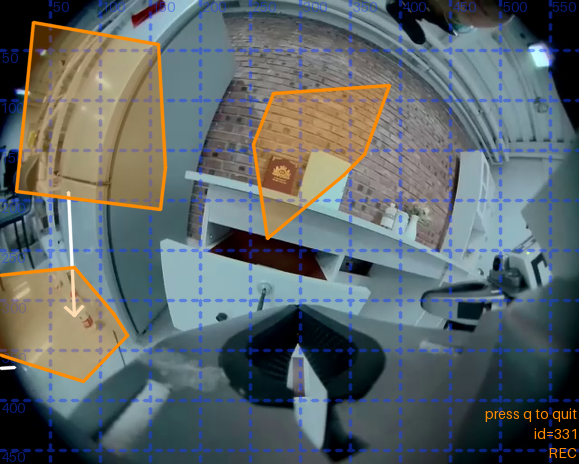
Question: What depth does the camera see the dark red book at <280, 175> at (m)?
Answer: about 0.690 metres

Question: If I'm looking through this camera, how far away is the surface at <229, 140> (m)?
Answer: about 0.652 metres

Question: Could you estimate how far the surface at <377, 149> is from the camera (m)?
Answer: about 0.733 metres

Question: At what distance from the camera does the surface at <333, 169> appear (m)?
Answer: about 0.686 metres

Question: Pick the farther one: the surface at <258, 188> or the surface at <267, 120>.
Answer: the surface at <267, 120>

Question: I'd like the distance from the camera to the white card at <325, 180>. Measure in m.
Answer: about 0.699 metres

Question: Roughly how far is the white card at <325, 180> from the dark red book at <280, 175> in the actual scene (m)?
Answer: about 0.239 metres

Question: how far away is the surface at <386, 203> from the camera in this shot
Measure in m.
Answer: about 0.831 metres

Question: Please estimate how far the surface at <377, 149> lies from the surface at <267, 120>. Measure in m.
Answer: about 0.716 metres

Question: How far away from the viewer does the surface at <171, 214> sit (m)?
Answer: about 0.523 metres

